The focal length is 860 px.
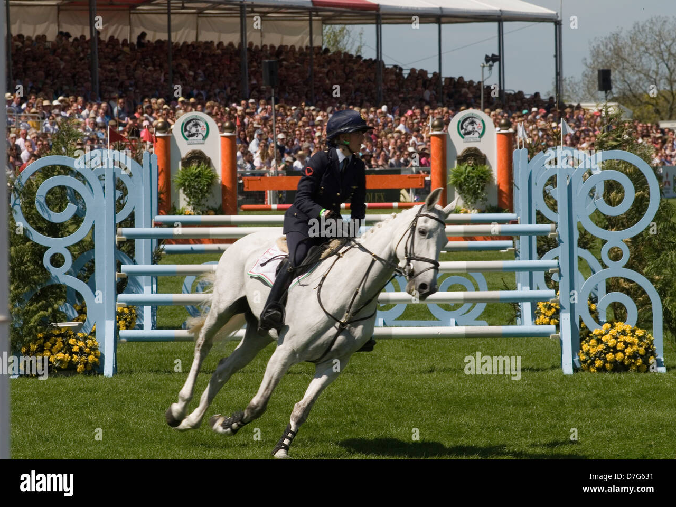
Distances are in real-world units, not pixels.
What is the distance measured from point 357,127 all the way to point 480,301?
3.44 m

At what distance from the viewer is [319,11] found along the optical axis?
38.5 metres

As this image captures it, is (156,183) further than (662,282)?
Yes

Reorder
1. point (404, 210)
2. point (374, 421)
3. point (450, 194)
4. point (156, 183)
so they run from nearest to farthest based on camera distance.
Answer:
1. point (404, 210)
2. point (374, 421)
3. point (156, 183)
4. point (450, 194)

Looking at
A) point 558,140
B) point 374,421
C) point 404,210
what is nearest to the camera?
point 404,210

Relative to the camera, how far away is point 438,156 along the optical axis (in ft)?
66.1

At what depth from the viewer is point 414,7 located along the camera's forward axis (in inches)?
1416

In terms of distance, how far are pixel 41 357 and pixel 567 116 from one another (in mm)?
29244

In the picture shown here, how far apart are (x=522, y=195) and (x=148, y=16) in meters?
34.4

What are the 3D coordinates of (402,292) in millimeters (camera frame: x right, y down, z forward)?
(625, 380, 8337)

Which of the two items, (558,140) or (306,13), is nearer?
(558,140)

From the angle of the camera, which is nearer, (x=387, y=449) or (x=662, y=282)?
(x=387, y=449)

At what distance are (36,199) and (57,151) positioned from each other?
1531 millimetres

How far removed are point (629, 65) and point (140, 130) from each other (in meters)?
38.5

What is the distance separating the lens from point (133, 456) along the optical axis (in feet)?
18.7

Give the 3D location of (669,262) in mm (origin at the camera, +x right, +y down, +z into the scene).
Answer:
(3484, 91, 9059)

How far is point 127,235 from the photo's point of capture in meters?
8.85

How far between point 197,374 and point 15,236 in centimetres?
327

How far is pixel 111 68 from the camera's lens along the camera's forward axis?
98.8 ft

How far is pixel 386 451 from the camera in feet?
19.5

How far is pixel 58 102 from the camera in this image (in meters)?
23.9

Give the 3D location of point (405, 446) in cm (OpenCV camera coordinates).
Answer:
(48, 136, 607)
